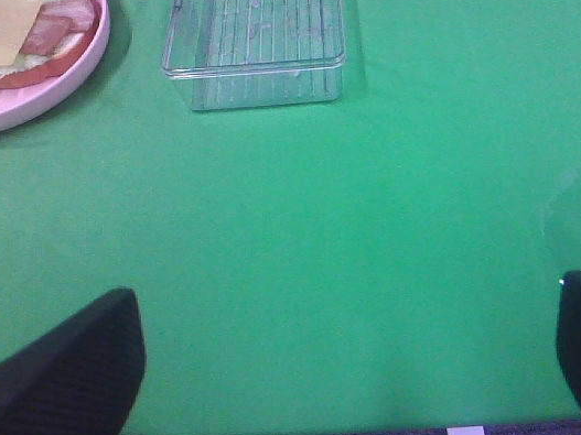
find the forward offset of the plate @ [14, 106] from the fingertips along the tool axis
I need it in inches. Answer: 11.8 in
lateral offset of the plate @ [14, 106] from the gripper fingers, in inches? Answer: left: 9.1 in
